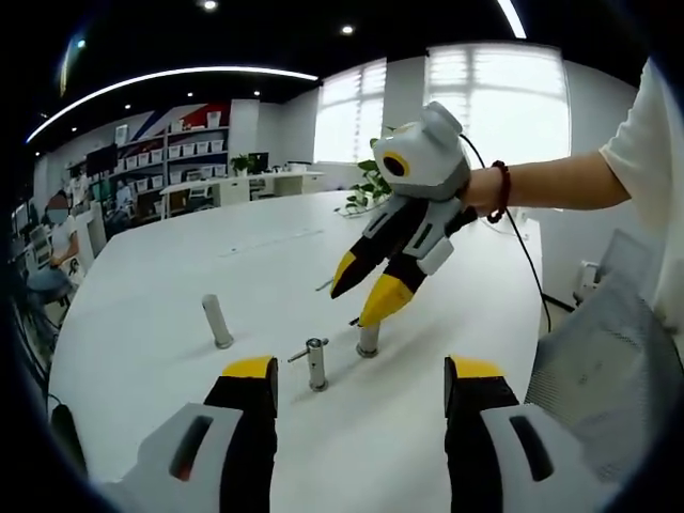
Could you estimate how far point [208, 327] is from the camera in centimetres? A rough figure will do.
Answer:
About 25 centimetres.
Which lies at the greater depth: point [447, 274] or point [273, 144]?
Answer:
It's point [273, 144].
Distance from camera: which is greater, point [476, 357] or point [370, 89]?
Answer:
Point [370, 89], it's more distant.
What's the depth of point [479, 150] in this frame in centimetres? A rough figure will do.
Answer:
Roughly 193 centimetres from the viewpoint.
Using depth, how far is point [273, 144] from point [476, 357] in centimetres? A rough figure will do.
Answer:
approx 576 centimetres
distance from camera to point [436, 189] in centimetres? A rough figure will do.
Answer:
Approximately 17 centimetres.
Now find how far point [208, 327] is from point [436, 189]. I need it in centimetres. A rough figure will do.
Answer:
I get 31 centimetres.
